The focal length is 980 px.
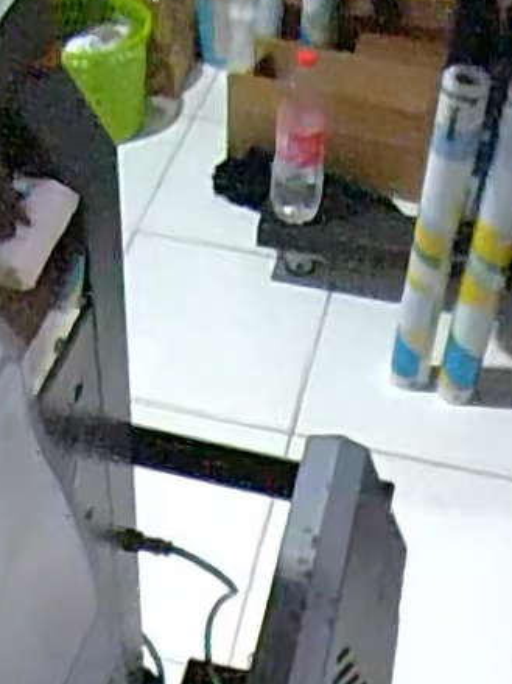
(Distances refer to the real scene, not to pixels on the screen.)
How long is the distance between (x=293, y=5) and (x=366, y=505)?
1.493 metres

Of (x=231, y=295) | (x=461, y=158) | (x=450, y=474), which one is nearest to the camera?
(x=461, y=158)

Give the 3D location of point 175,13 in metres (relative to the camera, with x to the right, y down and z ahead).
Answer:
(-0.160, -0.644, 1.904)

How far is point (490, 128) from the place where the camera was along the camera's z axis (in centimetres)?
122.6

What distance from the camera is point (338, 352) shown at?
1.552 metres

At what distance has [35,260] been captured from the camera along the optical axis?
1.495 feet

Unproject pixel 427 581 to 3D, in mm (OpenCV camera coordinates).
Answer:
(240, 334, 1391)

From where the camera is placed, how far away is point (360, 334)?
1.599 m

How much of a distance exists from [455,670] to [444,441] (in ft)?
1.140

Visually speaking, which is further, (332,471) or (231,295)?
(231,295)

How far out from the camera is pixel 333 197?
5.770 feet

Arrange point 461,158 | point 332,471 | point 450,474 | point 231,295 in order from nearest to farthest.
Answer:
point 332,471 < point 461,158 < point 450,474 < point 231,295

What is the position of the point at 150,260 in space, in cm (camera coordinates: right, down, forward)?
(-18.8, -14.5, 177.0)

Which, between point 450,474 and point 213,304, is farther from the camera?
point 213,304

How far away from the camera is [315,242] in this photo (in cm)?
169.4

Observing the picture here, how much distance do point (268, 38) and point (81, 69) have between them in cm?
35.8

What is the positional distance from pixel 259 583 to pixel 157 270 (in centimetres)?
79.9

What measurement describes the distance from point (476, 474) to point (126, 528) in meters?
0.861

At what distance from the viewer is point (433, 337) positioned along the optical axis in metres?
1.593

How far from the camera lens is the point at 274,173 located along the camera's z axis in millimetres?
1582

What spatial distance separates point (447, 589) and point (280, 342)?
0.646 m

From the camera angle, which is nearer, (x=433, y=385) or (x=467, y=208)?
(x=467, y=208)

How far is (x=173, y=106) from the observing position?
6.593 ft
